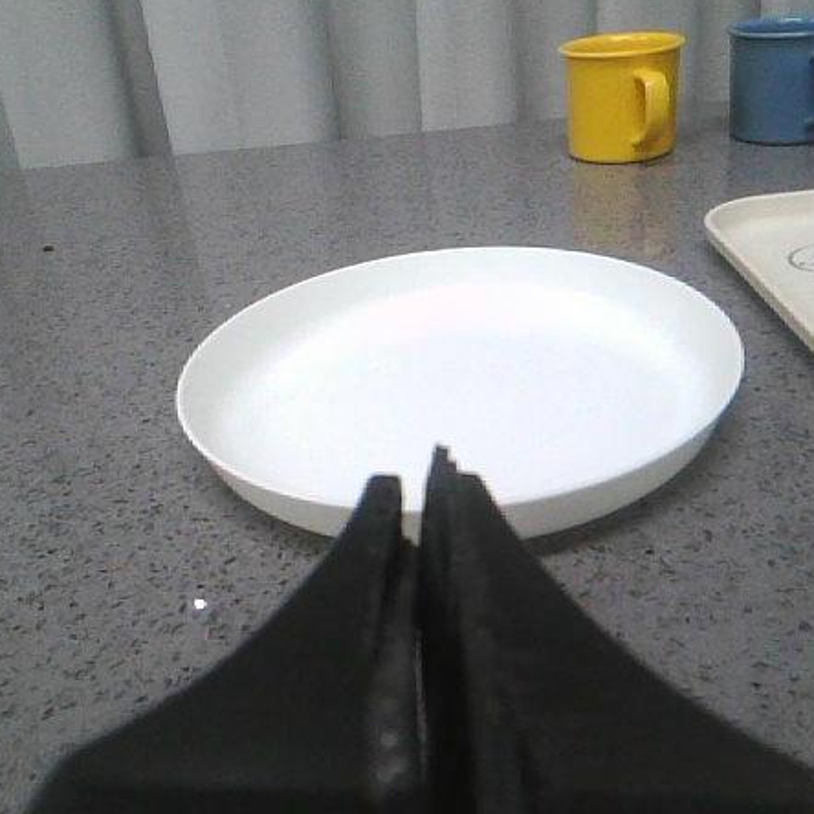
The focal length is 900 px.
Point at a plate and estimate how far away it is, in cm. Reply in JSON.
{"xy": [464, 385], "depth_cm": 31.7}
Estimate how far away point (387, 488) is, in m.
0.112
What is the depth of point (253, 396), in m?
0.319
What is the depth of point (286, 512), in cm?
24.3
